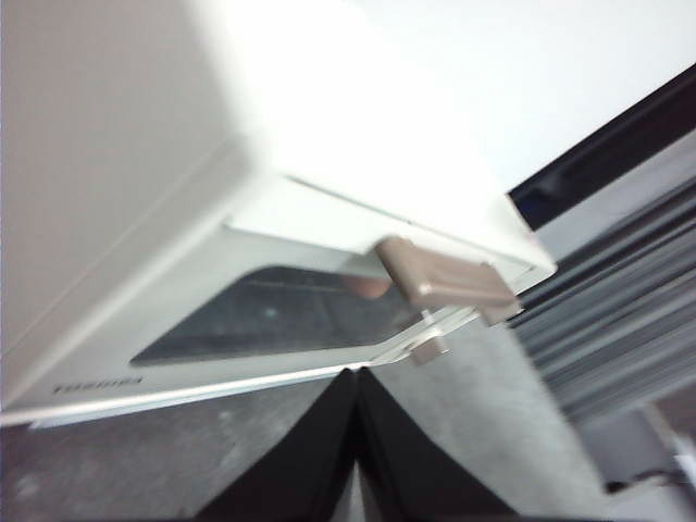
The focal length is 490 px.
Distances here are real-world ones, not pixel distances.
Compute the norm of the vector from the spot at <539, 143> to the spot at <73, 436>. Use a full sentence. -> The spot at <539, 143> and the spot at <73, 436> are 0.853 metres apart.
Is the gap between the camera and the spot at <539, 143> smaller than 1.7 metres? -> yes
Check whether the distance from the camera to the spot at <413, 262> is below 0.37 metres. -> yes
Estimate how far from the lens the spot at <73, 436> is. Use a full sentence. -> The distance between the camera and the spot at <73, 436> comes out to 0.252 metres.
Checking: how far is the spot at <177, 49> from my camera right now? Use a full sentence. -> Along the camera's viewing axis, the spot at <177, 49> is 0.141 metres out.
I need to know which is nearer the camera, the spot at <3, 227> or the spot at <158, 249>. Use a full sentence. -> Between the spot at <3, 227> and the spot at <158, 249>, the one more in the foreground is the spot at <158, 249>.
